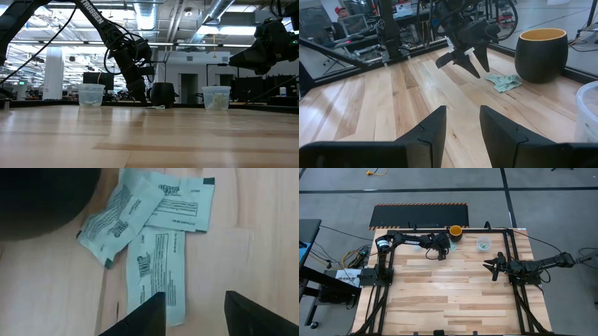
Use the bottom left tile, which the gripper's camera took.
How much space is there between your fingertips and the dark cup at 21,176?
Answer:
about 91 mm
